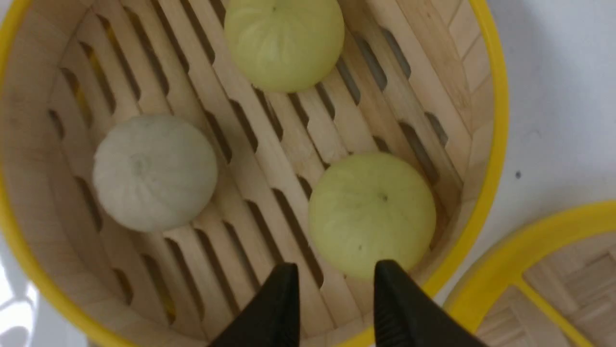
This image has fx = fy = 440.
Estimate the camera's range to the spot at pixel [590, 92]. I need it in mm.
Around 247 mm.
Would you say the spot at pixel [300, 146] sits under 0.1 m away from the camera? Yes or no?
no
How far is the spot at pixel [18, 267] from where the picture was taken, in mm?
Approximately 235 mm.
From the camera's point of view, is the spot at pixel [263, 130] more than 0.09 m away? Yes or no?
yes
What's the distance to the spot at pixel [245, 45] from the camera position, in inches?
7.8 in from the camera.
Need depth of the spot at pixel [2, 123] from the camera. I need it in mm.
Close to 193 mm.
